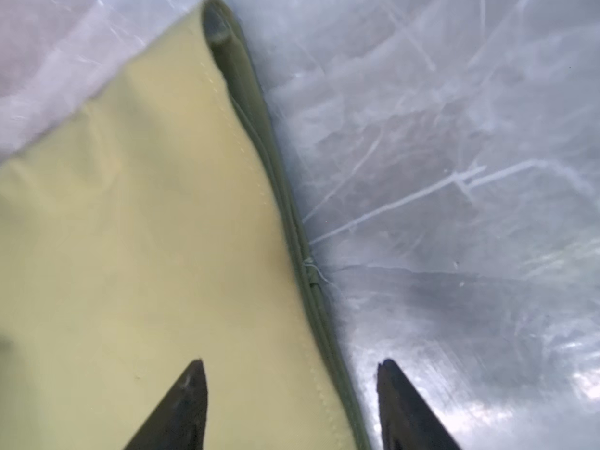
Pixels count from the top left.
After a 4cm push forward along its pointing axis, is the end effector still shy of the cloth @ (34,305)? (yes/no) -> yes
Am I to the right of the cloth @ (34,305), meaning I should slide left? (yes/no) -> yes
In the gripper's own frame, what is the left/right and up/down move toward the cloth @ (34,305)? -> left by 14.4cm and down by 5.0cm
